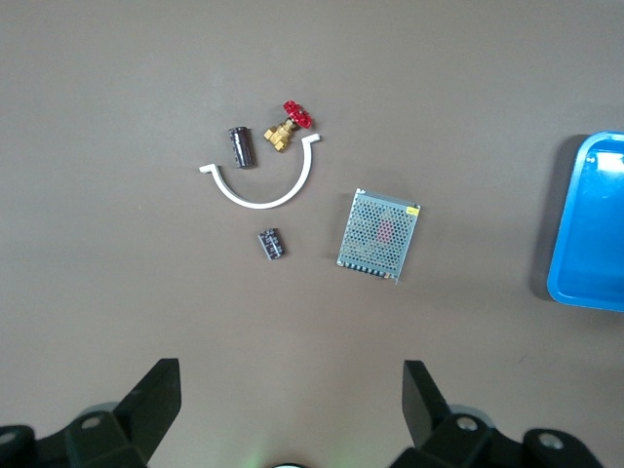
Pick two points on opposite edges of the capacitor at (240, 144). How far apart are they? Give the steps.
Physical span: about 6.4 cm
Opposite edges: (238, 127), (244, 168)
Span in pixels = sqrt((244 - 238)^2 + (168 - 127)^2) = 41 px
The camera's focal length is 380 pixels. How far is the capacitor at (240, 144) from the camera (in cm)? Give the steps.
Depth = focal length * physical span / span in pixels = 380 * 6.4 / 41 = 59.3 cm
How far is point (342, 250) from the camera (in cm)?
61.0
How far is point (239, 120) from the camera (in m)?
0.610
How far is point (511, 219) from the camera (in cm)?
60.2
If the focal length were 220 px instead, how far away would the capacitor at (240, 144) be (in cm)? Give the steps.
Depth = focal length * physical span / span in pixels = 220 * 6.4 / 41 = 34.3 cm
